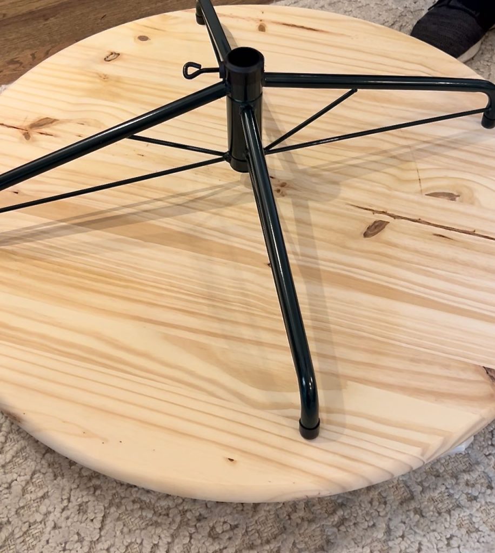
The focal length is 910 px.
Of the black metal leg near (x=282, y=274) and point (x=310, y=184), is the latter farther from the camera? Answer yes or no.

yes

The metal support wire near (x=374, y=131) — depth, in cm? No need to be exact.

126 cm

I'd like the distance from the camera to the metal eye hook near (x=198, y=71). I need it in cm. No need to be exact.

113 cm

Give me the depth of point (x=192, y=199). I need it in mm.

1228 mm

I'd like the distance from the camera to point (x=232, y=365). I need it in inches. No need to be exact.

43 in

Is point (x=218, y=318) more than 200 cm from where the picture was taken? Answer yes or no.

no

